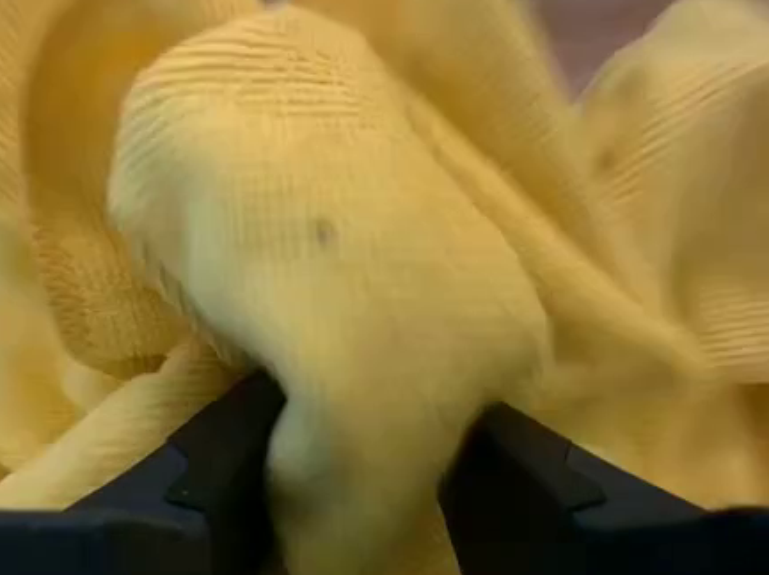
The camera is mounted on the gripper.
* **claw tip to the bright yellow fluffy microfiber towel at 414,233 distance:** 4.1 centimeters.
